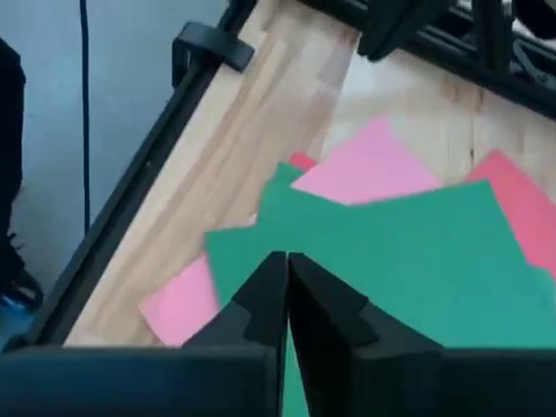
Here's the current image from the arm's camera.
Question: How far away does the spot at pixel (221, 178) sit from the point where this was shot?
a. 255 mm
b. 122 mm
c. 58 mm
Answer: a. 255 mm

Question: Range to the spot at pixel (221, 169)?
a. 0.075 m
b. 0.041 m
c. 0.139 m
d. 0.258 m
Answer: d. 0.258 m

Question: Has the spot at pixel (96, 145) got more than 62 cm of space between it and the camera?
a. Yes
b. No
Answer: a. Yes

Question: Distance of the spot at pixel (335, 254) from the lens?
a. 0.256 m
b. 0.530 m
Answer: a. 0.256 m

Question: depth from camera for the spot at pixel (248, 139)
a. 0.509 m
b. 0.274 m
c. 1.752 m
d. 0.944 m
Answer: b. 0.274 m

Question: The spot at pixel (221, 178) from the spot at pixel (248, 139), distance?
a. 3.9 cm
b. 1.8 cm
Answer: a. 3.9 cm

